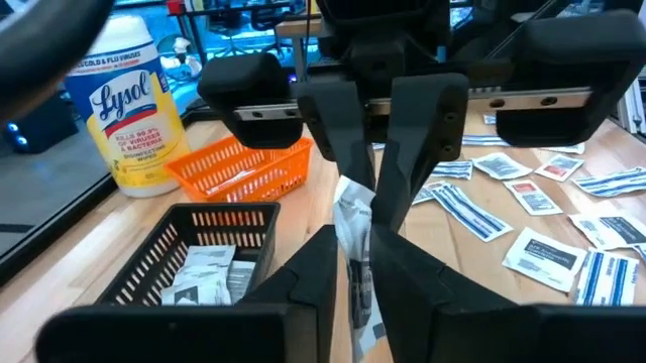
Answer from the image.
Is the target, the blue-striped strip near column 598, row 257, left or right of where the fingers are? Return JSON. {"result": "right"}
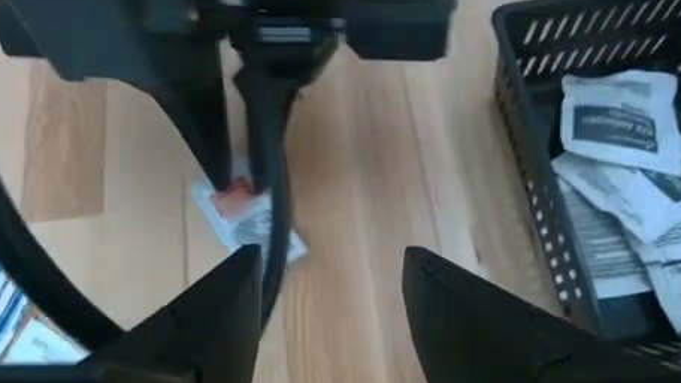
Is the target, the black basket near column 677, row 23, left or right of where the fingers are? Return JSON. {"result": "right"}
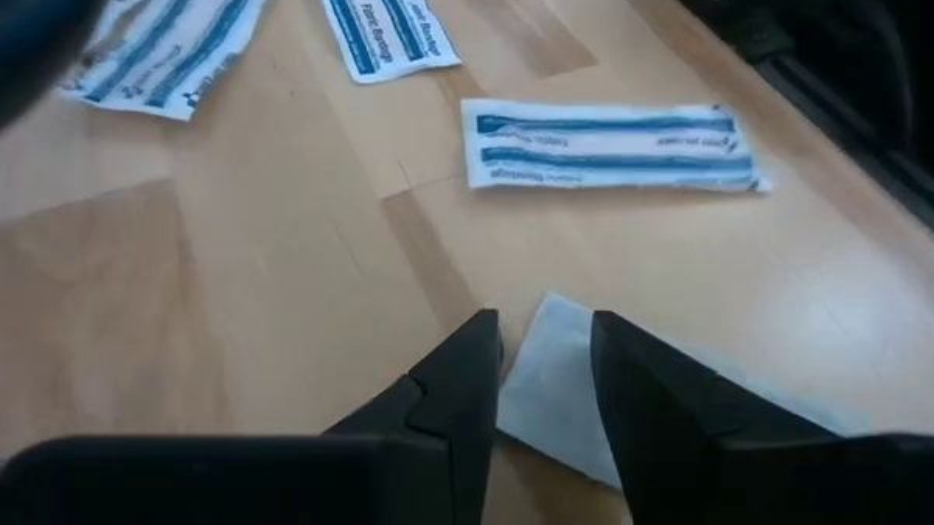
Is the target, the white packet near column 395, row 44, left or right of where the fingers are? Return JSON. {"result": "left"}
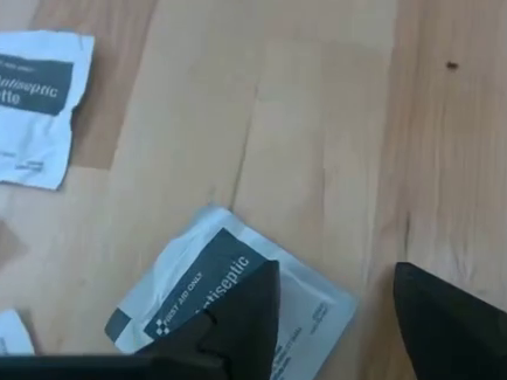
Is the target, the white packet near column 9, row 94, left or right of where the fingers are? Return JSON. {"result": "left"}
